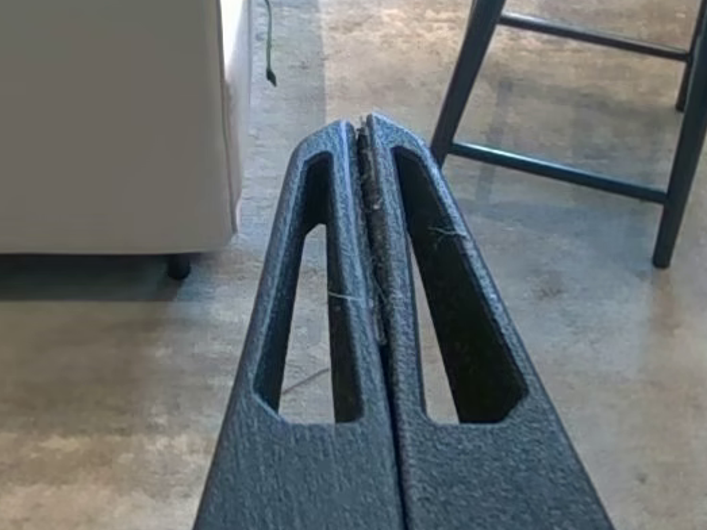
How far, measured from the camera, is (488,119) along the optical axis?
4.998 ft

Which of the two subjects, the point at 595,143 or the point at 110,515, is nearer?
the point at 110,515

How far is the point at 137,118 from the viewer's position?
951 millimetres

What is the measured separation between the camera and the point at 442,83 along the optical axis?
1.57m

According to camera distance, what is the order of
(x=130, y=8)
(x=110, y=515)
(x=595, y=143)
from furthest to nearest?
(x=595, y=143), (x=110, y=515), (x=130, y=8)

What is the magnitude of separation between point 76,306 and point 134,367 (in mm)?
140

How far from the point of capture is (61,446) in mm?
1135

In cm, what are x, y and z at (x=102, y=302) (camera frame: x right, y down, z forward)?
(-37.2, 5.4, 126.4)

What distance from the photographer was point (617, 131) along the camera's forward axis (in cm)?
151.8

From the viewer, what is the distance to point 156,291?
1279 millimetres

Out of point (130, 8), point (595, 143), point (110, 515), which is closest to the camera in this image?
point (130, 8)

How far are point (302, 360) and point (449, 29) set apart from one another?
788 millimetres

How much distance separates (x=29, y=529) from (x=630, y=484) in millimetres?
751

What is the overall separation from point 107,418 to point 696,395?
79.3 centimetres

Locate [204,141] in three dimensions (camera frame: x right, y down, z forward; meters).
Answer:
(-0.173, -0.142, 0.987)

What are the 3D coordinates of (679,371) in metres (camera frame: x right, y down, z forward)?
(0.444, 0.143, 1.253)

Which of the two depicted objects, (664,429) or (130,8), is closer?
(130,8)

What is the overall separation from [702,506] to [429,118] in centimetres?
72.6

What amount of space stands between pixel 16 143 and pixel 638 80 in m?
1.12

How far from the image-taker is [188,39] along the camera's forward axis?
2.842 ft

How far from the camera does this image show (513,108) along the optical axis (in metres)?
1.54

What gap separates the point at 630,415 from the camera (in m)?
1.21
